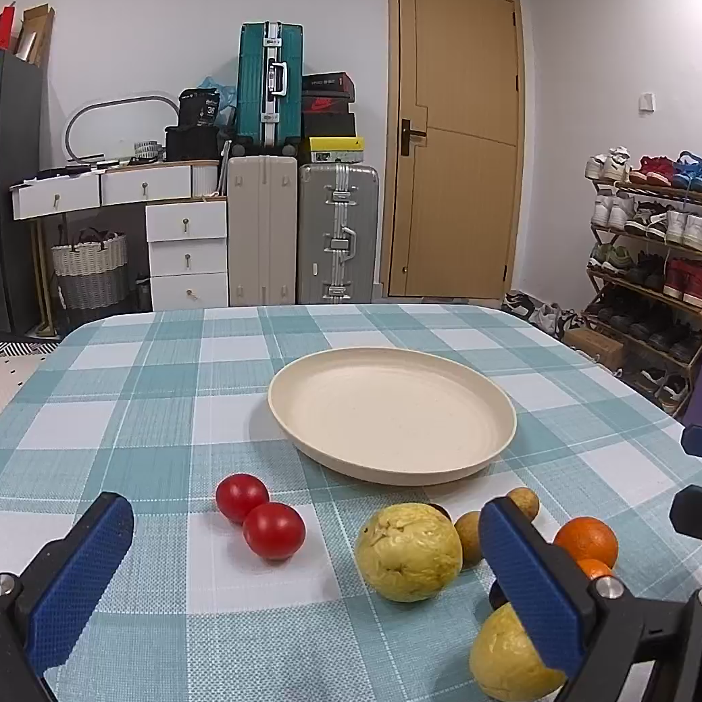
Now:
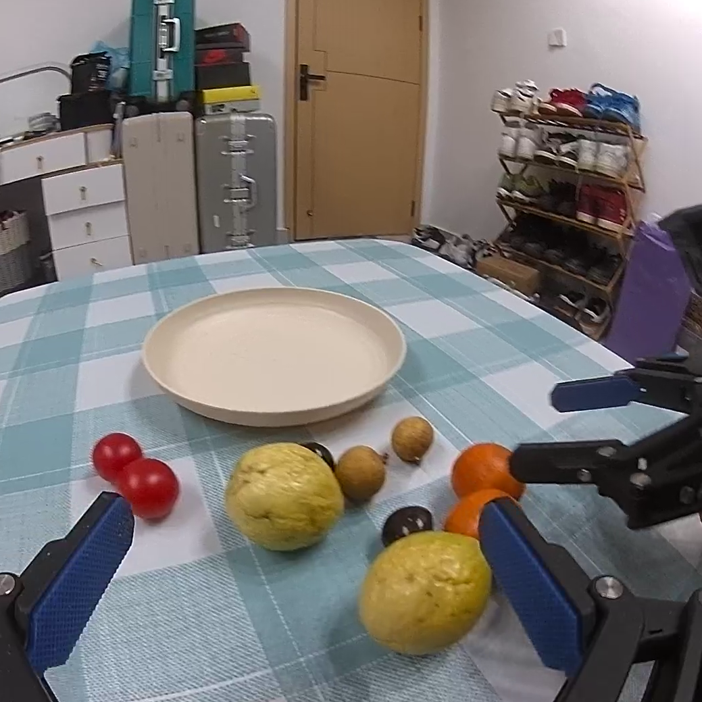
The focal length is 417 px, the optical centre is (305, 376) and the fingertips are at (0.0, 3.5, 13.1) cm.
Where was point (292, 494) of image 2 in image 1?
[427, 551]
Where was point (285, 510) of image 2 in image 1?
[418, 565]
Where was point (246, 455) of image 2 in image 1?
[381, 510]
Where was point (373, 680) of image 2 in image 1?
out of view
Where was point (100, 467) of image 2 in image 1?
[224, 505]
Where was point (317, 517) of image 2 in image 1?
[442, 573]
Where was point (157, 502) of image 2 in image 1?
[283, 545]
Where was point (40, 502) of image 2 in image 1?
[153, 528]
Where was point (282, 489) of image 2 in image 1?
[419, 546]
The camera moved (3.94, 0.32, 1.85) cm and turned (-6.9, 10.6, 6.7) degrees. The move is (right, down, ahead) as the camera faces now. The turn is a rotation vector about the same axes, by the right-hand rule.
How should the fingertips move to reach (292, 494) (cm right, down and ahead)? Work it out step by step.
Match in image 1: (427, 551)
Lens distortion: too large to triangulate
Estimated depth ≈ 19.3 cm
Right of the camera = (x - centre x) · depth / focal length = (292 - 305) · 19.3 / 417 = -0.6 cm
Down from the camera = (y - centre y) · depth / focal length = (494 - 376) · 19.3 / 417 = 5.5 cm
Offset = (right, down, depth) - fingertips = (-0.6, 5.5, 19.3) - (0.0, 3.5, 13.1) = (-0.6, 2.0, 6.2) cm
If I closed now, would that point be between the fingertips? no
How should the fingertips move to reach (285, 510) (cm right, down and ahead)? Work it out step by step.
Match in image 1: (418, 565)
Lens distortion: too large to triangulate
Estimated depth ≈ 19.2 cm
Right of the camera ≈ -1.0 cm
Down from the camera ≈ 6.4 cm
Offset = (right, down, depth) - fingertips = (-1.0, 6.4, 19.2) - (0.0, 3.5, 13.1) = (-1.0, 2.9, 6.1) cm
If I closed now, would that point be between the fingertips? no
